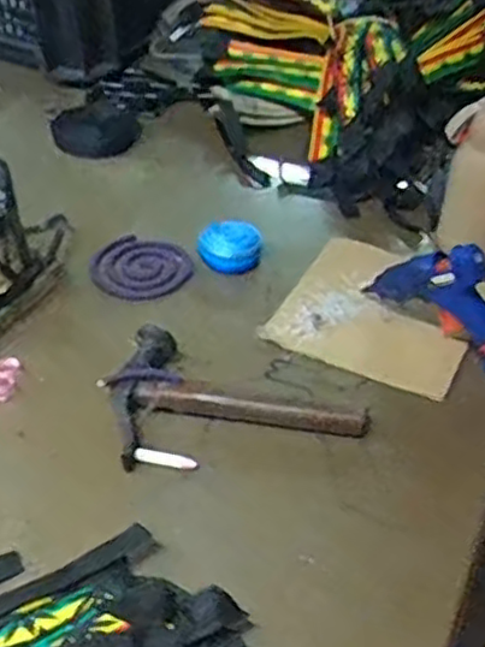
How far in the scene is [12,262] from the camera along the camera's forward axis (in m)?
0.636

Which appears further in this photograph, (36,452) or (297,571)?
(36,452)

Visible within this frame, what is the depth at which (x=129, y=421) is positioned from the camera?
54.8 centimetres

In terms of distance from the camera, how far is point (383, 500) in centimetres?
51.8

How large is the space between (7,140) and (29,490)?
0.532m

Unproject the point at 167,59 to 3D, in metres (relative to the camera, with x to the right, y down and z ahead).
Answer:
(-0.089, -0.319, 1.008)

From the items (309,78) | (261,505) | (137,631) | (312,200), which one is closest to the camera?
(137,631)

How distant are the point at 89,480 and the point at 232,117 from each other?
498 millimetres

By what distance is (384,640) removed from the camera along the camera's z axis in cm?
43.3

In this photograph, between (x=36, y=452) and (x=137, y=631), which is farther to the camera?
(x=36, y=452)

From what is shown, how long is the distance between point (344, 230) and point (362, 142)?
0.092 metres

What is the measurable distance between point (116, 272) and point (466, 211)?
13.12 inches

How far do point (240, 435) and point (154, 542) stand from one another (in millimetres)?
102

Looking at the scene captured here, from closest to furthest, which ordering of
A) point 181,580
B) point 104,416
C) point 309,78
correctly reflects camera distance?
point 181,580, point 104,416, point 309,78

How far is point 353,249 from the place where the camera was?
28.48 inches

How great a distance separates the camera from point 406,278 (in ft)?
2.040

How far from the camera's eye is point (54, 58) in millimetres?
1025

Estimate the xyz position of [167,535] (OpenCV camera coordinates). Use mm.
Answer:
(-49, 139, 490)

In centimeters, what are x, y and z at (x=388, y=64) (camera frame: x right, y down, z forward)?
(14.9, -25.8, 81.0)

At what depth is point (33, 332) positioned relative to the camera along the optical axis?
2.130 feet

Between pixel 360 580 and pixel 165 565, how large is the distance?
126mm

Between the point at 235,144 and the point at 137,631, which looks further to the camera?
the point at 235,144

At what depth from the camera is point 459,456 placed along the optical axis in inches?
21.05
